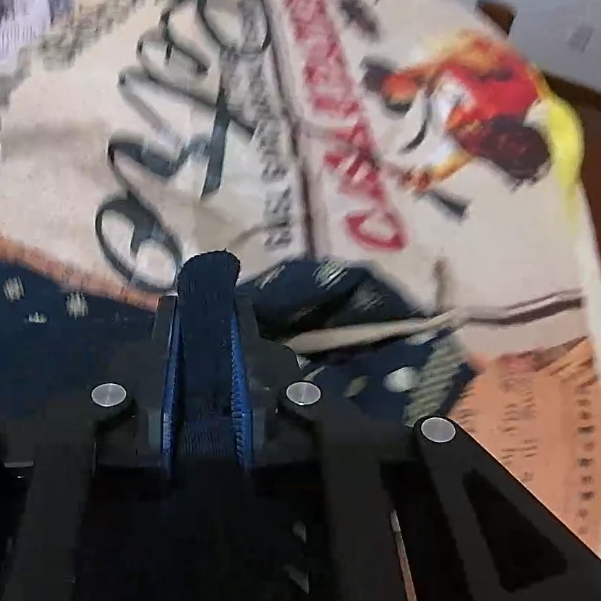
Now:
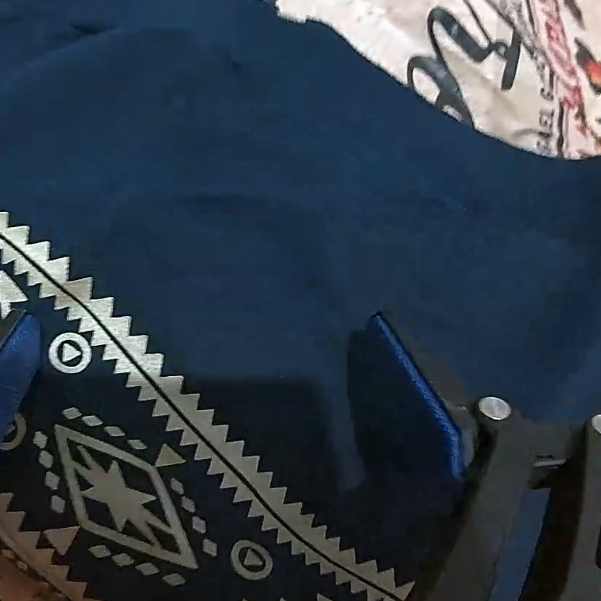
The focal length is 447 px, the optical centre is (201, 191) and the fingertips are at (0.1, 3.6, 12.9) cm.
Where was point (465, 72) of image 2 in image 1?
[160, 196]
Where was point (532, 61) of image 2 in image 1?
[250, 139]
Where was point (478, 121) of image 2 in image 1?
[186, 246]
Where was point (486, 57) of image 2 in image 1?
[180, 168]
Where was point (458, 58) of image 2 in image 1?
[147, 185]
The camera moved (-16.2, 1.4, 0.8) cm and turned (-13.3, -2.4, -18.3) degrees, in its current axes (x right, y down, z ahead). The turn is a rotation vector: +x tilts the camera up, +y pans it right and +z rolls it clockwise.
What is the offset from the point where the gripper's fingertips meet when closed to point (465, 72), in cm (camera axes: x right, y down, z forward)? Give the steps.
Same point in image 1: (160, 196)
Lens distortion: too large to triangulate
Depth ≈ 22.5 cm
Right of the camera ≈ 15.7 cm
Down from the camera ≈ -7.0 cm
From the fingertips = (right, down, depth) − fingertips = (15.7, -7.0, 22.5) − (0.1, 3.6, 12.9) = (15.6, -10.6, 9.6) cm
Would closing now pinch that exact spot? no
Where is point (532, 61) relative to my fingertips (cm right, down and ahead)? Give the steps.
Same point in image 1: (250, 139)
Lens distortion: too large to triangulate
Depth ≈ 22.1 cm
Right of the camera ≈ 21.5 cm
Down from the camera ≈ -8.4 cm
From the fingertips = (right, down, depth) − fingertips = (21.5, -8.4, 22.1) − (0.1, 3.6, 12.9) = (21.4, -12.0, 9.2) cm
Would closing now pinch that exact spot? no
